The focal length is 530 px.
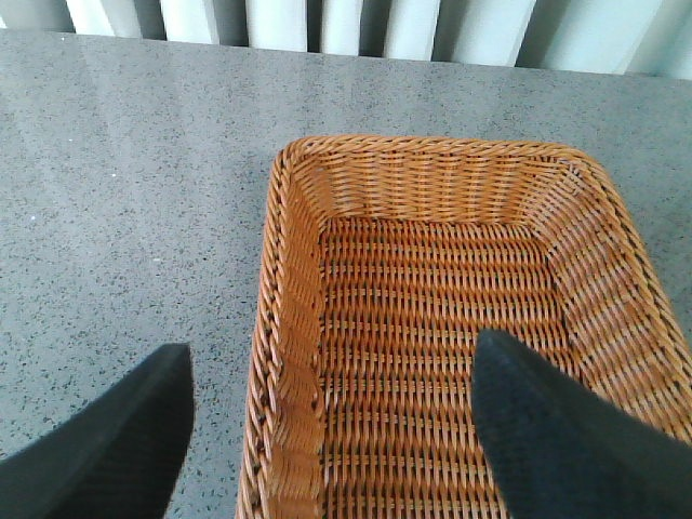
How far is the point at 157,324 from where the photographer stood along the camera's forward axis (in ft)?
1.186

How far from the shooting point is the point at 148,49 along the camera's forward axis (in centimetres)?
56.2

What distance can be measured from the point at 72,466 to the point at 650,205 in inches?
20.11

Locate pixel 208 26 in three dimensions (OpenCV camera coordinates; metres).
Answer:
(-0.146, -0.221, 0.564)

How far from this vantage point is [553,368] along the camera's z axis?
0.092m

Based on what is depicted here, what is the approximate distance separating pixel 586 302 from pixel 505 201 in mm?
100

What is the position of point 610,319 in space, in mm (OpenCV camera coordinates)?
(169, 54, 342)

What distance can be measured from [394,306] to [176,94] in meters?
0.311

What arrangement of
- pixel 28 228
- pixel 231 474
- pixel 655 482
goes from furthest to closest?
pixel 28 228, pixel 231 474, pixel 655 482

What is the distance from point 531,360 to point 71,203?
1.360 ft

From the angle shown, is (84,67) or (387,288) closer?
(387,288)

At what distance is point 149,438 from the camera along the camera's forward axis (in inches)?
3.43

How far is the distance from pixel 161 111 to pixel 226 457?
0.329 metres

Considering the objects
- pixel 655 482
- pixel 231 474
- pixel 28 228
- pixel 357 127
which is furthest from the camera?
pixel 357 127

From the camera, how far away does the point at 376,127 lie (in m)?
0.514

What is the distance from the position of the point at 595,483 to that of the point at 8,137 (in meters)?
0.524

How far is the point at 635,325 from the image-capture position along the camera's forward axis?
326mm

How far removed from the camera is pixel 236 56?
1.865ft

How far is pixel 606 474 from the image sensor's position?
0.225 feet

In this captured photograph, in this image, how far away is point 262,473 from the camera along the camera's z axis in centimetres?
24.4

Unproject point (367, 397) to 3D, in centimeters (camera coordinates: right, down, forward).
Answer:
(1.3, 10.0, 32.8)

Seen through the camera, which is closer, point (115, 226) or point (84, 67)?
point (115, 226)

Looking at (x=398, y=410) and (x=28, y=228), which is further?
(x=28, y=228)
